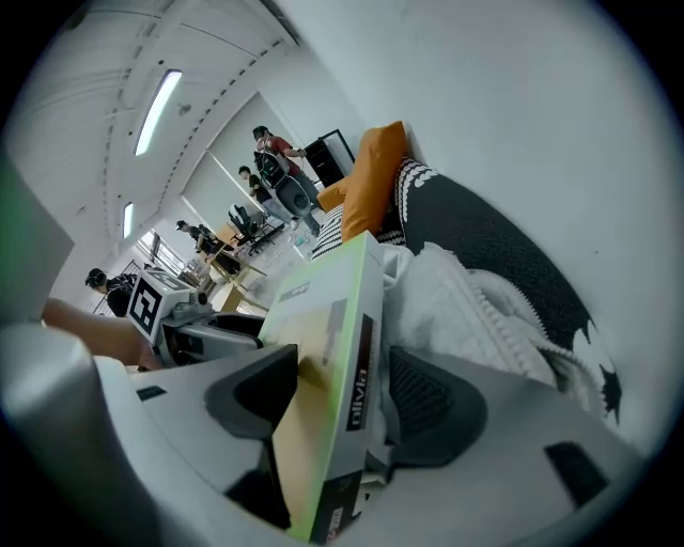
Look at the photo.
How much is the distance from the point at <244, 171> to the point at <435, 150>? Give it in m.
about 3.25 m
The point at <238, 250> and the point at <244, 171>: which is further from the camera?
the point at <238, 250>
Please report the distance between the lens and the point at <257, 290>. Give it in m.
about 2.02 m
